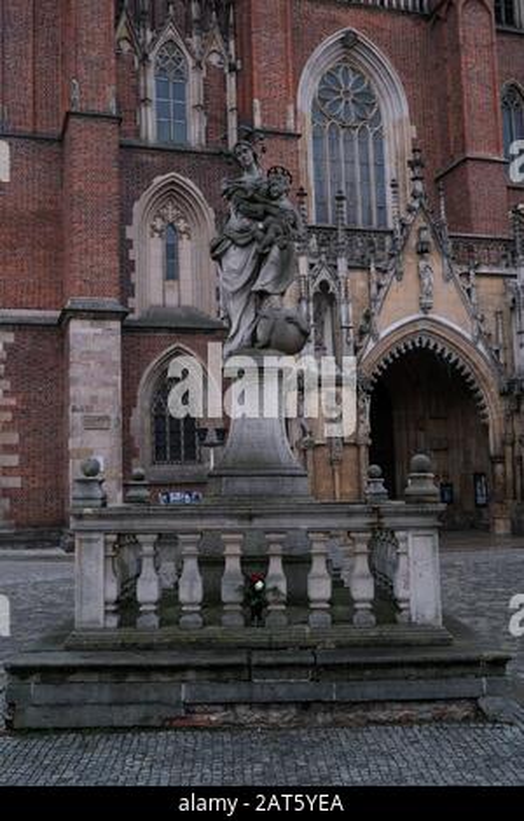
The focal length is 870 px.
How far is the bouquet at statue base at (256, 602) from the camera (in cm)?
630.5
